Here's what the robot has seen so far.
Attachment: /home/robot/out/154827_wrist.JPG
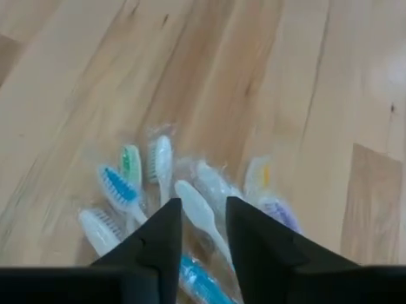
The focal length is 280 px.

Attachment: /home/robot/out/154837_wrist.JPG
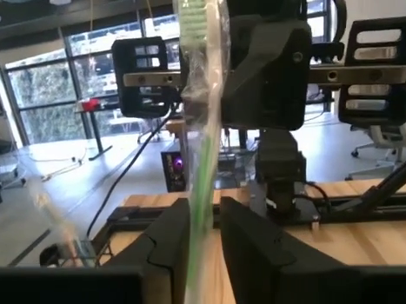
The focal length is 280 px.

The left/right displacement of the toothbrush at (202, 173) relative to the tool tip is 2 millimeters to the left.
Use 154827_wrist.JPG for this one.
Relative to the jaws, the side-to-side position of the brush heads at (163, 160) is 21 millimeters to the left.
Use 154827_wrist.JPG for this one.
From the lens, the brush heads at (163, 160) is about 181 millimeters away.
